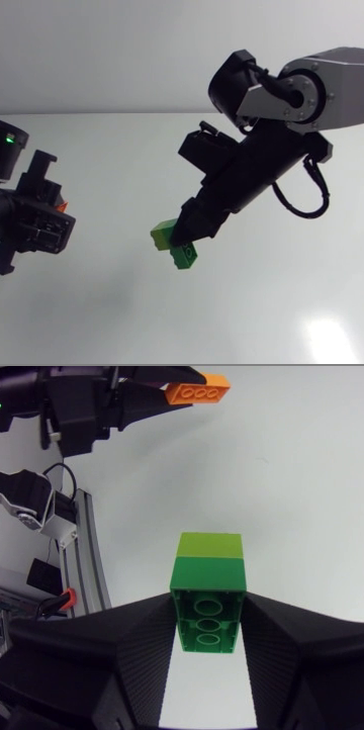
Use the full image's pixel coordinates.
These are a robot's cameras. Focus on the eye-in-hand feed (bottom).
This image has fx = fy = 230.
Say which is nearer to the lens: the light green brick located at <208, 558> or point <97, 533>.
the light green brick located at <208, 558>

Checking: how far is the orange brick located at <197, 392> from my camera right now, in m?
about 0.20 m

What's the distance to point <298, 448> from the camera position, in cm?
about 27 cm

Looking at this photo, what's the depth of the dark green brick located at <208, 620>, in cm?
about 12 cm

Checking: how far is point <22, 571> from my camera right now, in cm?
about 117 cm

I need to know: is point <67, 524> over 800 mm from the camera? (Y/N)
N

